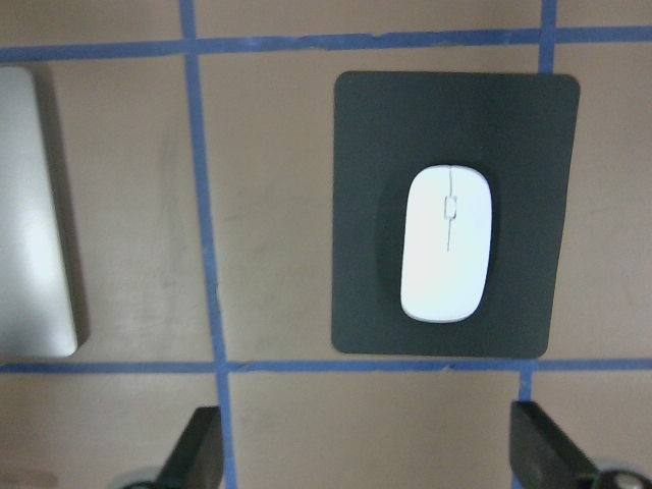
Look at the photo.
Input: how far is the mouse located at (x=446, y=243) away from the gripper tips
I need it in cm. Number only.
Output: 18.8
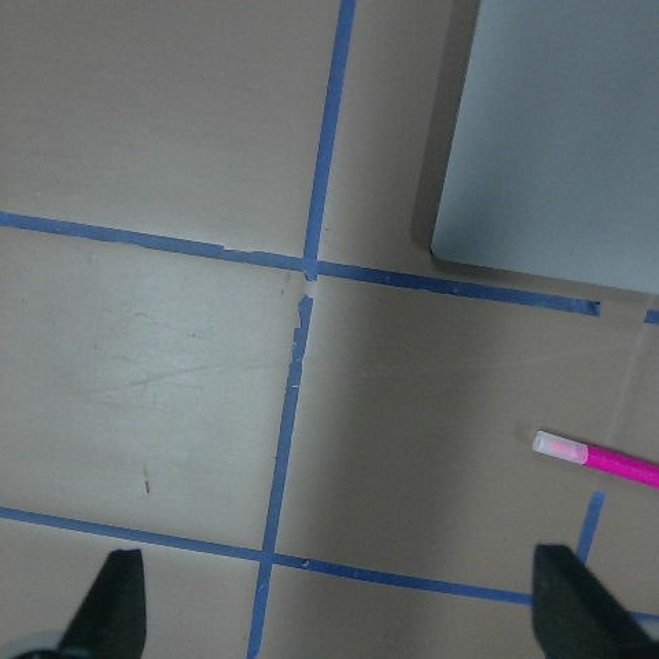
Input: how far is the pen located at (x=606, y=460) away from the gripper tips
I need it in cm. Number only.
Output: 37.7
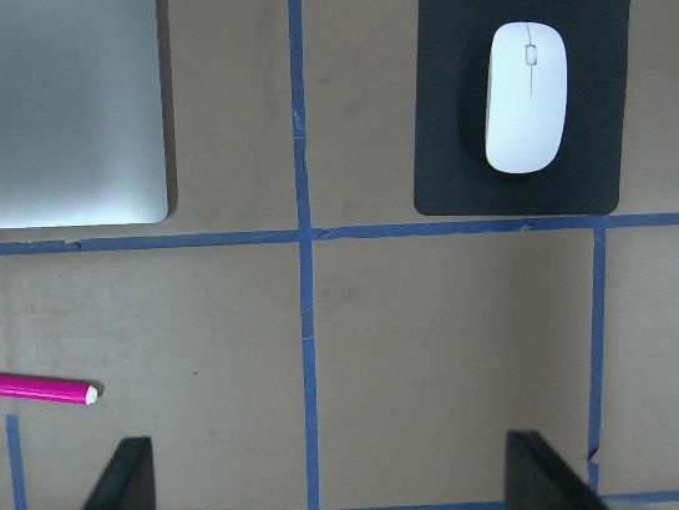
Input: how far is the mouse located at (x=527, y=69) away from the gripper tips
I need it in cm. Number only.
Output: 36.9
